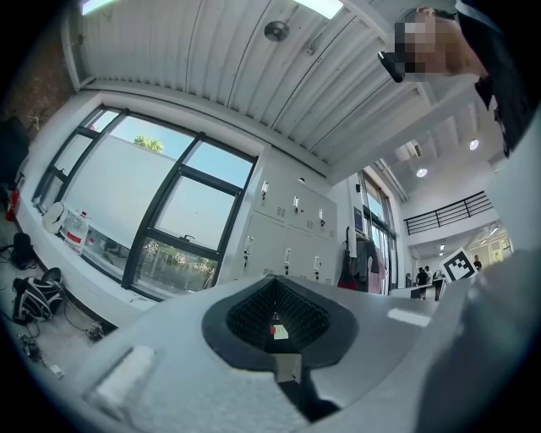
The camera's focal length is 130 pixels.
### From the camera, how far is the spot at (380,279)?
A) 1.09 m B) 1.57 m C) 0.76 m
B

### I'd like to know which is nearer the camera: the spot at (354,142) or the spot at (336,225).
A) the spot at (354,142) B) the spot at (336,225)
B

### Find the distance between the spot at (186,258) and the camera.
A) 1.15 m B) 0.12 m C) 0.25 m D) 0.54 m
A

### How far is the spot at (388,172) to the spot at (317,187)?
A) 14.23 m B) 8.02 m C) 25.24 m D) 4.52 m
D

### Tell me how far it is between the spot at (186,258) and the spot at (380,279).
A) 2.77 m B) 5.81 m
A

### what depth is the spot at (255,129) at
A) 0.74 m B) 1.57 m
B

